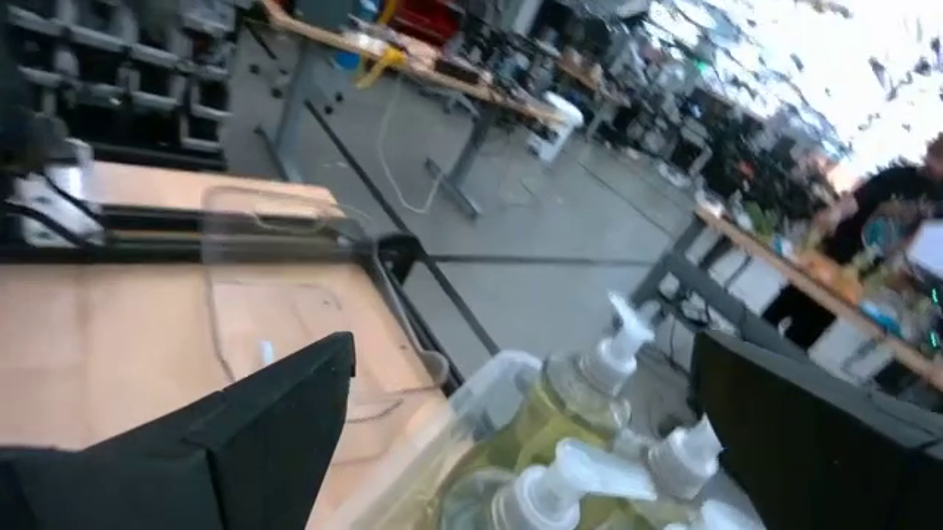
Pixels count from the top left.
Question: What two moves in the plane normal to the approach direction would put the TCP in line with the soap bottle at pixel x=575, y=405 in m?
Answer: right: 0.048 meters, down: 0.116 meters

Question: Tell me how much farther the gripper must advance to line up with the soap bottle at pixel x=575, y=405. [m]
Answer: about 0.134 meters

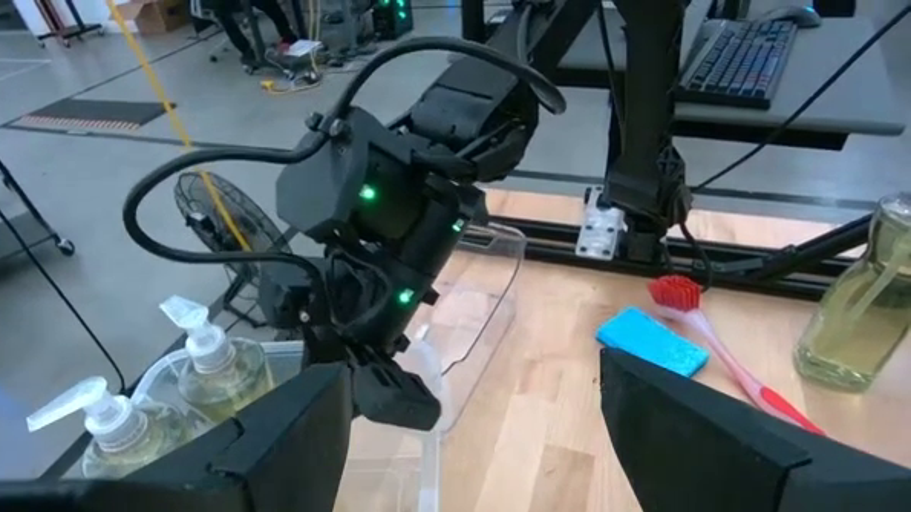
Question: What two moves in the plane normal to the approach direction would put the TCP in line with the soap bottle at pixel x=140, y=431 in m?
Answer: left: 0.184 meters, down: 0.133 meters

Question: Tell me how much farther the gripper must advance to line up with the soap bottle at pixel x=140, y=431. [m]
Answer: about 0.153 meters

